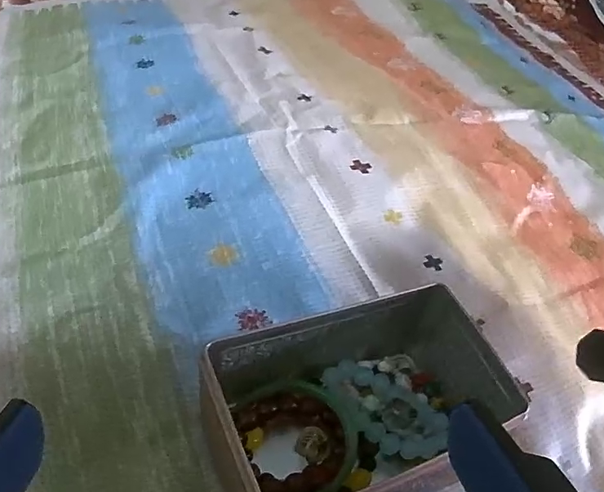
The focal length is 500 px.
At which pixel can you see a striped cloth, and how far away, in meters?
(106, 185), 0.378 meters

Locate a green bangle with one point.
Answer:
(339, 406)

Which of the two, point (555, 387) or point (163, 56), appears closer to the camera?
point (555, 387)

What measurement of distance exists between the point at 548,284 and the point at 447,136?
19.2cm

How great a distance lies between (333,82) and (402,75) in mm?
115

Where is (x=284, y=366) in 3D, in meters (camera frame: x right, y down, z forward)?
(-0.009, 0.065, 0.265)

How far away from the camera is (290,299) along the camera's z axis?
0.330 metres

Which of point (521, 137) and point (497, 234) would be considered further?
point (521, 137)

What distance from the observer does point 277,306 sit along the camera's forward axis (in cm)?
32.5

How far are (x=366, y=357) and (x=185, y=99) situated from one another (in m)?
0.318

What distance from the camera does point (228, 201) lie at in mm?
384

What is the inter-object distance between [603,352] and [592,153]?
531 millimetres

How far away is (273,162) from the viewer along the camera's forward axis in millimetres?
422

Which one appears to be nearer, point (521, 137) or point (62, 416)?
point (62, 416)

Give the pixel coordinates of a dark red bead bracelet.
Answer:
(286, 422)

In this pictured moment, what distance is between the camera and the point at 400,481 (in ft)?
0.631

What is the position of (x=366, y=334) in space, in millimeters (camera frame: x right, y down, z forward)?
(37, 49, 278)

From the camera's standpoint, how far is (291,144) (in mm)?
442

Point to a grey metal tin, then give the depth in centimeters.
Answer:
(408, 330), 29.4 centimeters

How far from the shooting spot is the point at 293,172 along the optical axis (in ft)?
1.367

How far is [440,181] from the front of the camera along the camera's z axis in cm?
44.4
